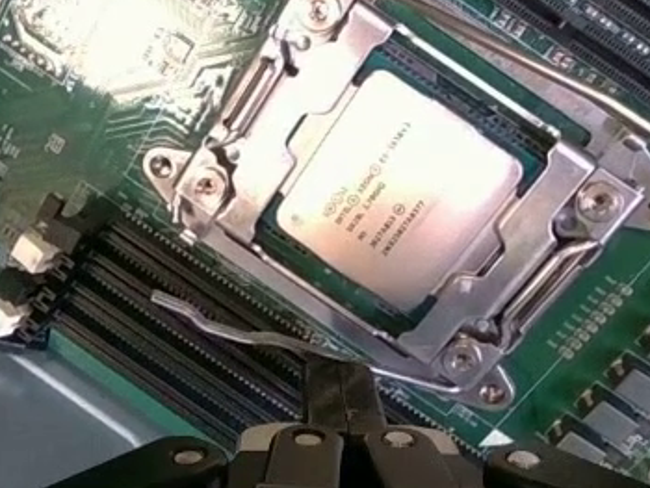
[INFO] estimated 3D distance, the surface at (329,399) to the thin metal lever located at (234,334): 0.048m.
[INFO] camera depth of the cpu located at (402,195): 0.156m.
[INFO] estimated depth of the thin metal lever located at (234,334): 0.179m.
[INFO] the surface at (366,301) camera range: 0.171m.
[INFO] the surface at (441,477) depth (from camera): 0.103m.
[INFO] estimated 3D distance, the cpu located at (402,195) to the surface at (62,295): 0.087m.
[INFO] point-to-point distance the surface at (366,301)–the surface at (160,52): 0.074m.
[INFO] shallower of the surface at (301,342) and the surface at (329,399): The surface at (329,399).
